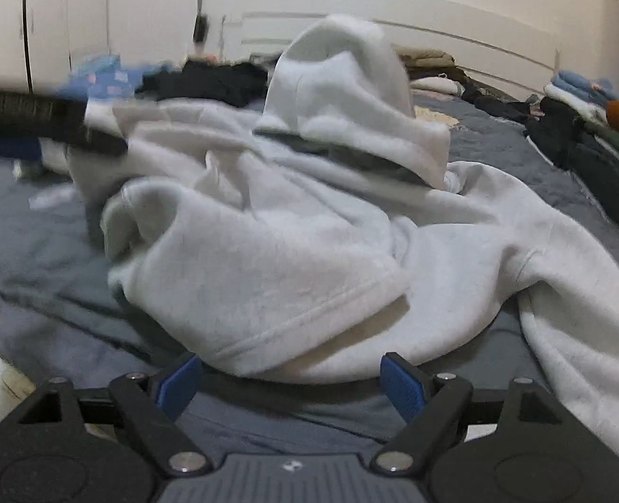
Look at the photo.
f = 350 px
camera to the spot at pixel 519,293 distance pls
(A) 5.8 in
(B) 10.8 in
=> B
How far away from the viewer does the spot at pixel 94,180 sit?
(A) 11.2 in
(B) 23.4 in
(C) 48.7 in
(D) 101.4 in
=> A
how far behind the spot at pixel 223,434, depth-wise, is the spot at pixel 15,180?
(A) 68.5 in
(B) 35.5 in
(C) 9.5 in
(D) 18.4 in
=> C
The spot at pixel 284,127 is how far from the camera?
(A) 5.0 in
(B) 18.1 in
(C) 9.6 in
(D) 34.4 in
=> B
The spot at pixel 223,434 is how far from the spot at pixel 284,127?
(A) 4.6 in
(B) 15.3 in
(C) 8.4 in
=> B
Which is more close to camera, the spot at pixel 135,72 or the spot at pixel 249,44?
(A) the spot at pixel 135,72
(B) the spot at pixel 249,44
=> A
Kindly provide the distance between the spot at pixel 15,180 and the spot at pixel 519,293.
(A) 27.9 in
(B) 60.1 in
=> A
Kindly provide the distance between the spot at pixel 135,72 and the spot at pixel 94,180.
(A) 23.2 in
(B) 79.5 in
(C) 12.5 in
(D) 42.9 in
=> D
